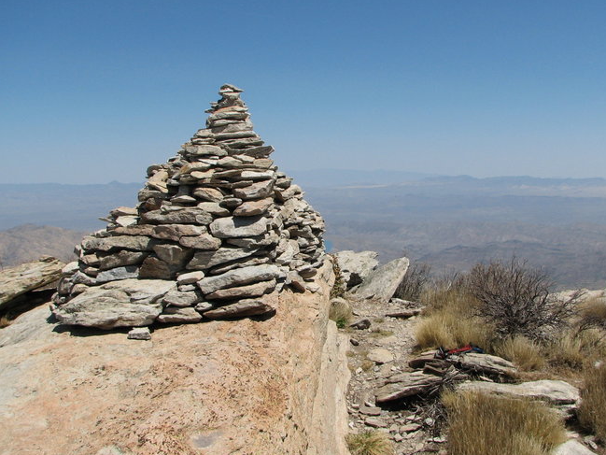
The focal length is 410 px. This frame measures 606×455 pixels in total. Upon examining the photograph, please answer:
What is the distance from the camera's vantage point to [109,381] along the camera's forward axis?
4796 millimetres

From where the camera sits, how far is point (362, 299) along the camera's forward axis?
1493 cm

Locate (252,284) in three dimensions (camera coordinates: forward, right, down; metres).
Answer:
(6.53, -0.79, 0.90)

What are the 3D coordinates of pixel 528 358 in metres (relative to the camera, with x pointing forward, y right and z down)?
(8.99, 5.00, 2.89)

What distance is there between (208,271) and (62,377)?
2.37 meters

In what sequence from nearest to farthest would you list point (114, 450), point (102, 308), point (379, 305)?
point (114, 450) → point (102, 308) → point (379, 305)

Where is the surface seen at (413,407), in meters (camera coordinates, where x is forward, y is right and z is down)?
(8.06, 2.17, 3.55)

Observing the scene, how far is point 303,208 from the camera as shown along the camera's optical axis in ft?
34.0

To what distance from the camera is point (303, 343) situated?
6.23 m

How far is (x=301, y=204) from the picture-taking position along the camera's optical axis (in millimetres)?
10538

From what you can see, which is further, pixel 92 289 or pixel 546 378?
pixel 546 378

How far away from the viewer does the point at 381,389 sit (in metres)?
8.54

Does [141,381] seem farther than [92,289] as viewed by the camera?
No

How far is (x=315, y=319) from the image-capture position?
6.94 m

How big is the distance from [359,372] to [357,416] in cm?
161

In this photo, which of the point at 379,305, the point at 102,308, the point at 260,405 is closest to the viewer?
the point at 260,405

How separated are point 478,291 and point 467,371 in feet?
18.8

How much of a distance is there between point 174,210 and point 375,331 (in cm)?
739

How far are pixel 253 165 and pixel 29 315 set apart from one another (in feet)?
17.2

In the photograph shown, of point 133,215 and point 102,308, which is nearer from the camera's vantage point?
point 102,308

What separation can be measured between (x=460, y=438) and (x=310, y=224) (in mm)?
5670

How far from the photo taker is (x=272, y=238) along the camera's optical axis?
7013 millimetres

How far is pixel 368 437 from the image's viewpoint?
7062 mm
